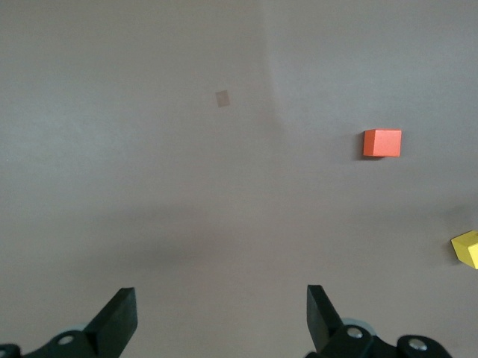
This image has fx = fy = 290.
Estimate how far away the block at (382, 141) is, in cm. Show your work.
Actual size ≈ 5.0 cm
Edges: (382, 128), (382, 156)
Apparent size = 156 - 128 = 28 px
Depth = focal length × actual size / apparent size = 290 × 5.0 / 28 = 51.8 cm
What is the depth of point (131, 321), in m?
0.14
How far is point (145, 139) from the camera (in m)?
0.58
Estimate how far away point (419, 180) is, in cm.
57.3
